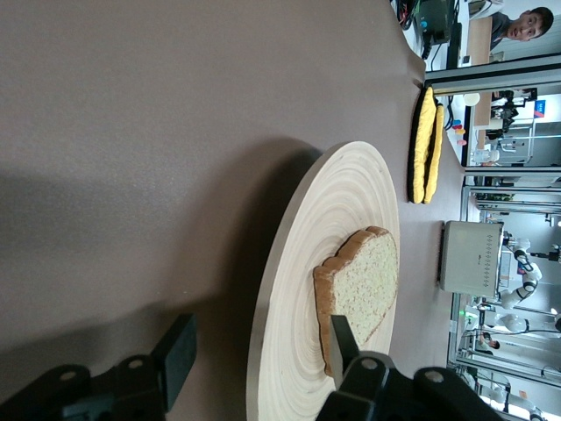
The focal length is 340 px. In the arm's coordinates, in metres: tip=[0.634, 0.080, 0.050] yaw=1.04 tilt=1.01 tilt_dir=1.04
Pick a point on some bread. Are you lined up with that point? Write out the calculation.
Bread: pixel (355, 282)
Where the gripper would land, going straight down: (185, 320)
Gap right in the image ~ 0.181 m
Gap up in the image ~ -0.020 m (measured in the arm's xy plane; from this camera angle, the point appears above the landing spot)
Image right, in the arm's axes = (cos(yaw), sin(yaw)) = (cos(1.04), sin(1.04)) = (0.506, 0.862)
Image up, in the arm's axes = (-sin(yaw), cos(yaw)) = (-0.862, 0.506)
Move = gap right * image right + gap up * image up = 0.181 * (0.506, 0.862) + (-0.020) * (-0.862, 0.506) = (0.109, 0.146) m
Target = tip + move = (0.634, 0.080) + (0.109, 0.146) = (0.743, 0.226) m
Length of the move = sqrt(0.109**2 + 0.146**2) = 0.182 m
Lined up (within 0.02 m)? 0.182 >= 0.02, so no
